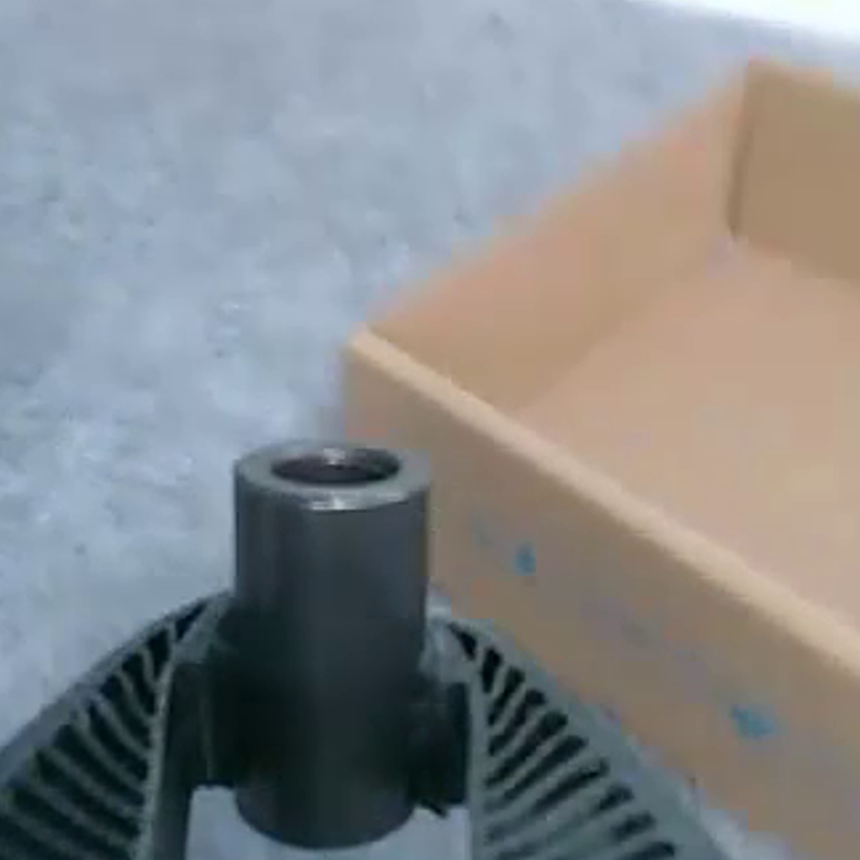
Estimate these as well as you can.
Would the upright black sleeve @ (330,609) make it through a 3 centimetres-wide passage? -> yes
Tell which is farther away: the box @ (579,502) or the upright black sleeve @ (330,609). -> the box
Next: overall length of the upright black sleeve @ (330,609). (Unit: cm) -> 3.8 centimetres
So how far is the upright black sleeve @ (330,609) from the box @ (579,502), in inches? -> 3.7 inches
